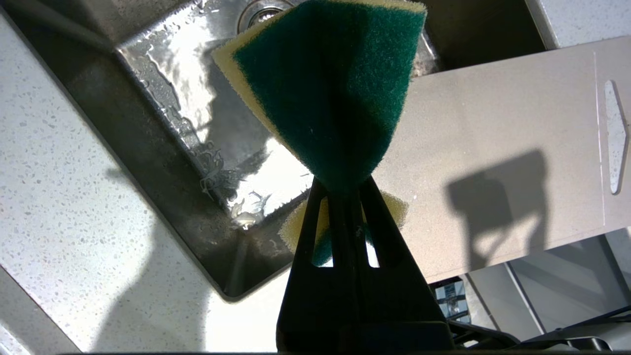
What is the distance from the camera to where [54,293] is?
0.341 m

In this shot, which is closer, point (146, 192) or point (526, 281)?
point (146, 192)

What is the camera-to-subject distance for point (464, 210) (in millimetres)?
395

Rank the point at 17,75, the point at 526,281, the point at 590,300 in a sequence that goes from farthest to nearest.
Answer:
the point at 526,281 → the point at 590,300 → the point at 17,75

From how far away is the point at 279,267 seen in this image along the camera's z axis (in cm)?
39.2

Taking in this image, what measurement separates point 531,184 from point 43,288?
579mm

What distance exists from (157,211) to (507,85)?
1.432ft

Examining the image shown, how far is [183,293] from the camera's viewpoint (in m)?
0.362

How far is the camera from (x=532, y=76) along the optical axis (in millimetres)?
390

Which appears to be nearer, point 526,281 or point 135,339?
point 135,339

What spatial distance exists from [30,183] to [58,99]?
9.0 cm

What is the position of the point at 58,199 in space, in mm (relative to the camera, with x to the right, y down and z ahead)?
(-265, 18, 329)

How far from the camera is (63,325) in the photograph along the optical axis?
347 mm

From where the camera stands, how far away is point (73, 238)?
336 millimetres

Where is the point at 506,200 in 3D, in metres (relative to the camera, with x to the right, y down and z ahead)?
(0.242, 0.024, 0.401)

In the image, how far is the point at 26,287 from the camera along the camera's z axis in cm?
33.6

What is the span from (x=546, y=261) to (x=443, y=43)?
51.6 centimetres

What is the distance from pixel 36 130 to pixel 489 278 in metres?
1.159

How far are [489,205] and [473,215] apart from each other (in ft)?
0.080

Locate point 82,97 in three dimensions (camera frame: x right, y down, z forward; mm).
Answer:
(-253, -92, 346)

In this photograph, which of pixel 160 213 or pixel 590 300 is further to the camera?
pixel 590 300

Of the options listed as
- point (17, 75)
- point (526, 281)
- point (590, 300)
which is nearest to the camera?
point (17, 75)

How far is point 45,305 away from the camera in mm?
342
